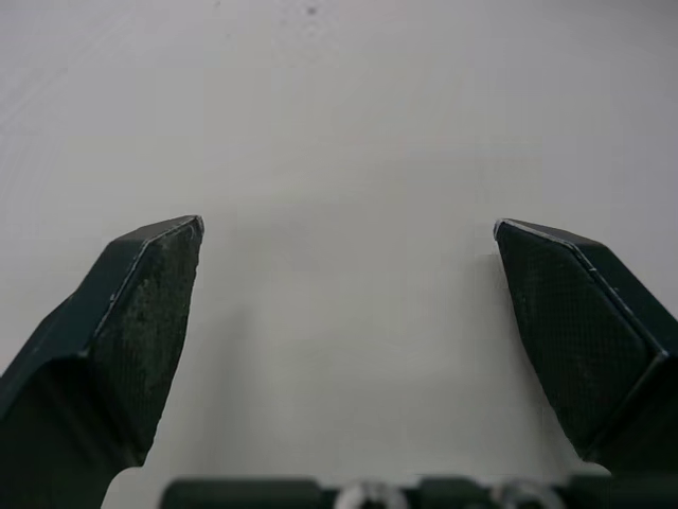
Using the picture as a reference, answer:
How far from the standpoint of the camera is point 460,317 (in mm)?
100

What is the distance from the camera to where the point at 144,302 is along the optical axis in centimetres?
6.7

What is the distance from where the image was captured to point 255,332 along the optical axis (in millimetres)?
114

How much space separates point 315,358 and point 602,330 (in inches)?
2.57

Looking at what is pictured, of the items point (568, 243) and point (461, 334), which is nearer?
point (568, 243)

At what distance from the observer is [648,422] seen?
0.059 m

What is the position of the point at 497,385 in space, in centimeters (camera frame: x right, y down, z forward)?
(3.4, 2.9, 8.9)

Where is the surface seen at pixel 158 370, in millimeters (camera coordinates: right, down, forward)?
(-32, 21, 72)

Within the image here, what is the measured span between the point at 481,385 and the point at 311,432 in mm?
40

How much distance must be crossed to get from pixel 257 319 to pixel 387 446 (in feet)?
0.160

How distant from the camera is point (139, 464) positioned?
2.62 inches

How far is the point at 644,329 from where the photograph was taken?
57 millimetres

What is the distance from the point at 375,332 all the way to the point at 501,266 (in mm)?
36

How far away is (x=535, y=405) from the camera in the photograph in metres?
0.085

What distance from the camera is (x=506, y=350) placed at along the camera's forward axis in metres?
0.093

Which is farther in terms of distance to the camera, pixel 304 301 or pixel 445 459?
pixel 304 301

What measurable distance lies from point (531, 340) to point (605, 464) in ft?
0.087

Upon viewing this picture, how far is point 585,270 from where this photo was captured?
6.7 cm

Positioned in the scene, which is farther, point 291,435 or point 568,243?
point 291,435

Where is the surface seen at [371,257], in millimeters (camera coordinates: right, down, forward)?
(9, 1, 117)
